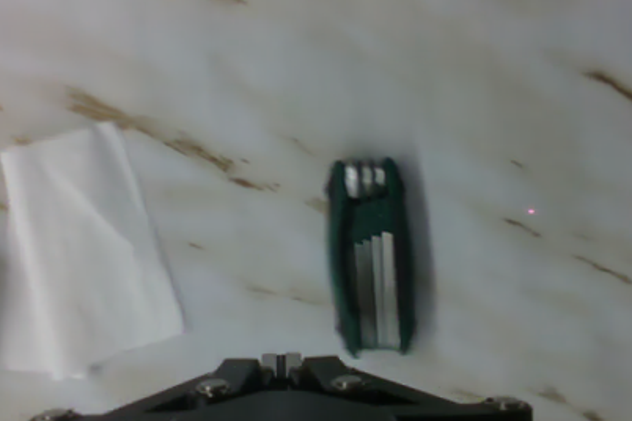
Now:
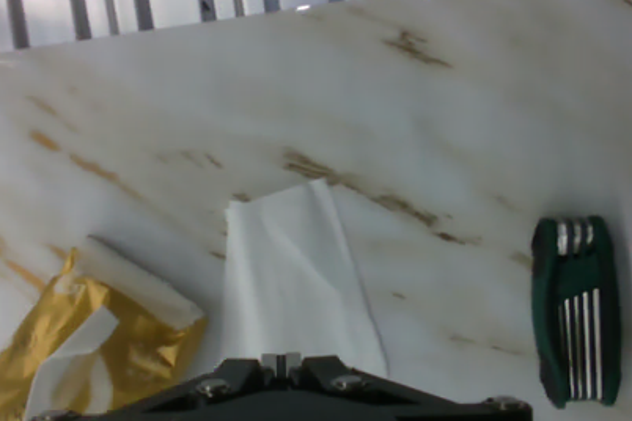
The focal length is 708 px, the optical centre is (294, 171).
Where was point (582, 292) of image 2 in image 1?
[372, 237]
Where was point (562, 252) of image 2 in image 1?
[352, 195]
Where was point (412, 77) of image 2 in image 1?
[204, 14]
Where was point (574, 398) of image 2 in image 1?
[369, 347]
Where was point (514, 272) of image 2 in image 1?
[310, 218]
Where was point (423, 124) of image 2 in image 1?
[217, 64]
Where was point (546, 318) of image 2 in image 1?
[338, 264]
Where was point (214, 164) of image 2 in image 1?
out of view
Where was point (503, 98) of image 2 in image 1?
[299, 36]
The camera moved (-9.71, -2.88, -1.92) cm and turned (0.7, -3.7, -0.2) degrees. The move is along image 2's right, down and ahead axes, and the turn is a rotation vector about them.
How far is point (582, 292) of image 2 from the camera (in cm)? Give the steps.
Match in image 1: (372, 237)
Lens distortion: small
Corrected for the turn = (372, 237) rotated by (-0.7, 3.7, 0.2) degrees = (419, 247)
Shift in x = 419 - 582 = -163 px
Pixels from centre = 419 - 294 = 125 px
Depth = (focal length * move right - pixels from centre * move ahead) / shift = (708 * (-9.71) - 125 * (-1.92)) / (-163) = (-6874.68 - (-240)) / (-163) = -6634.68 / (-163) = 40.7 cm
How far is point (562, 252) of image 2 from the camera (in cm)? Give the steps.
Match in image 1: (352, 195)
Lens distortion: small
Corrected for the turn = (352, 195) rotated by (-0.7, 3.7, 0.2) degrees = (398, 204)
Shift in x = 398 - 562 = -164 px
Pixels from centre = 398 - 294 = 104 px
Depth = (focal length * move right - pixels from centre * move ahead) / shift = (708 * (-9.71) - 104 * (-1.92)) / (-164) = (-6874.68 - (-199.68)) / (-164) = -6675 / (-164) = 40.7 cm
